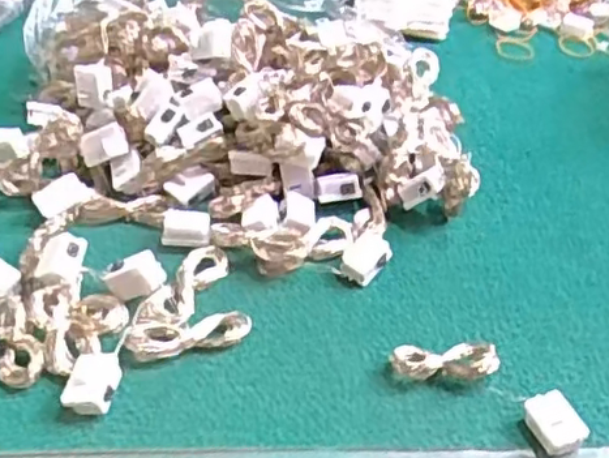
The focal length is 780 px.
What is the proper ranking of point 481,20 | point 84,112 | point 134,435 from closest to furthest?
point 134,435 → point 84,112 → point 481,20

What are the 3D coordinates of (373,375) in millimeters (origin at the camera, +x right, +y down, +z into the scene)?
(36, 75, 402)

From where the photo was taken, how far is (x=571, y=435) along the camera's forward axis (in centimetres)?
36.6

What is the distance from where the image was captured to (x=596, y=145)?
0.567 m

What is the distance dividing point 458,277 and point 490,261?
0.026 m

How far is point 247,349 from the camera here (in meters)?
0.409

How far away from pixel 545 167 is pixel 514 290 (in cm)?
12.7

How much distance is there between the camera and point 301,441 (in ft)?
1.220

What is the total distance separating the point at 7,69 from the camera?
1.939 ft

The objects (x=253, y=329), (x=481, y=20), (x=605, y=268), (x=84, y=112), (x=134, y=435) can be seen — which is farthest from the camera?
(x=481, y=20)

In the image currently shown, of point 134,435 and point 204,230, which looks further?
point 204,230

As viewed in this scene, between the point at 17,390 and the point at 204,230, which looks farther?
the point at 204,230

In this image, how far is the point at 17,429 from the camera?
0.370 metres

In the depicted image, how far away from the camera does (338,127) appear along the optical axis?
18.76 inches

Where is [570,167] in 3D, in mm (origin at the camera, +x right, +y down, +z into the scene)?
(187, -43, 543)

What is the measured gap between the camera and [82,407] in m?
0.369

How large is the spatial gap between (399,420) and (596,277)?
0.165 m

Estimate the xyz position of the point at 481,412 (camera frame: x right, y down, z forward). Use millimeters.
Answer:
(88, 92, 388)

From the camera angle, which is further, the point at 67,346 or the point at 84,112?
the point at 84,112

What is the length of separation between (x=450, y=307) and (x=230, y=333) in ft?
0.409

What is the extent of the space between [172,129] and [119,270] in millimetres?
111

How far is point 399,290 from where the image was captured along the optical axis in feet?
1.461

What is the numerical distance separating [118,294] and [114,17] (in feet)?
0.665
